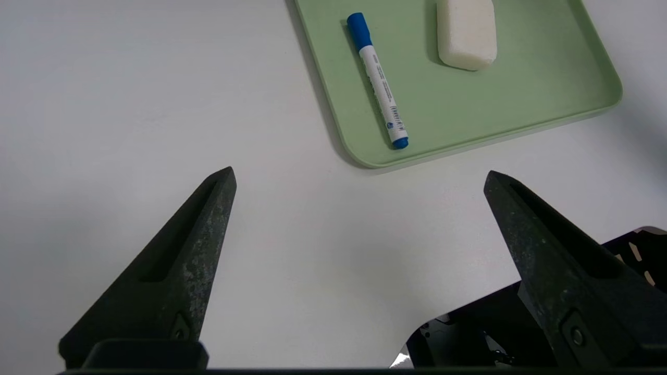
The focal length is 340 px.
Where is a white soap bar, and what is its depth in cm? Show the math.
Location: (466, 17)
Opposite edges: (437, 35), (495, 35)
Apparent size = 495 - 437 = 58 px
True size ~ 6.3 cm
Depth = focal length * true size / apparent size = 340 * 6.3 / 58 = 36.9 cm
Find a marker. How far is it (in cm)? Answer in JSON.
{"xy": [357, 26], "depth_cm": 33.3}
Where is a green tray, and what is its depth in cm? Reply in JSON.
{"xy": [550, 84], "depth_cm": 39.9}
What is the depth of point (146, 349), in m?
0.059
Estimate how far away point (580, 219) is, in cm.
36.5
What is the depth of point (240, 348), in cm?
25.6
